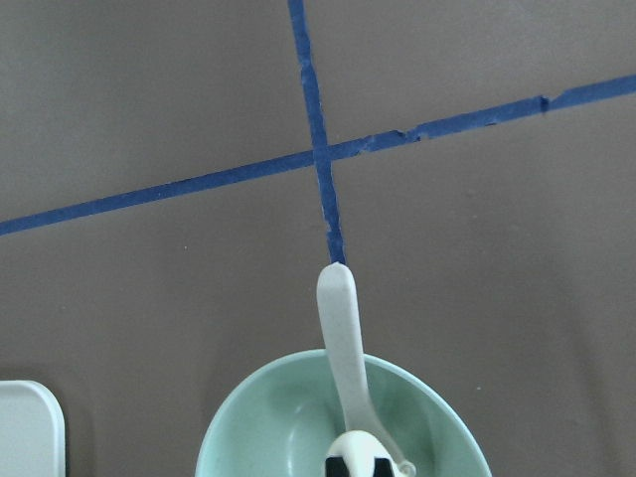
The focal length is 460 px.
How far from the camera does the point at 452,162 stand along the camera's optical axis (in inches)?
10.19

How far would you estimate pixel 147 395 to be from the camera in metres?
0.293

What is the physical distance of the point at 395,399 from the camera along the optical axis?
22.9 centimetres

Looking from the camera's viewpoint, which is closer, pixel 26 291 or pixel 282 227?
pixel 282 227

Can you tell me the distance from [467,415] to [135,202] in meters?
0.245

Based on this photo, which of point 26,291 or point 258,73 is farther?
point 26,291

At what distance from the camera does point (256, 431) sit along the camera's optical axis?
0.240m

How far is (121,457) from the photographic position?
0.960 ft

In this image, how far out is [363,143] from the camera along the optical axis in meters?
0.274

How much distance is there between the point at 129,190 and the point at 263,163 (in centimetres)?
9.9

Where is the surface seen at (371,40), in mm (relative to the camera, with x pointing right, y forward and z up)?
(32, 280, 120)

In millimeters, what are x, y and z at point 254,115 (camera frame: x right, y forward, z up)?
(-41, 295, 78)

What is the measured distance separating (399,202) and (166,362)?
0.177 meters

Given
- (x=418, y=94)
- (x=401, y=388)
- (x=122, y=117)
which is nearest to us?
(x=401, y=388)

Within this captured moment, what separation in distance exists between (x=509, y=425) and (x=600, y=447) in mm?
43

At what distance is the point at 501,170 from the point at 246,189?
5.93 inches

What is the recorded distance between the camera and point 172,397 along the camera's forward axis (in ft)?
0.946

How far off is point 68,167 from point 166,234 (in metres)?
0.097

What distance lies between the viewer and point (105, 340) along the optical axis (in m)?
0.305

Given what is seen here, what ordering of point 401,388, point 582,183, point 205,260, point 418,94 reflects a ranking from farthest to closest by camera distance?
1. point 205,260
2. point 418,94
3. point 582,183
4. point 401,388

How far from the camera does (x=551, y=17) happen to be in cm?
25.4

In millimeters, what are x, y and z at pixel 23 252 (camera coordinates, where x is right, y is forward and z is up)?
(-214, 332, -12)

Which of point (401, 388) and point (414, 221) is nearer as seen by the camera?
point (401, 388)
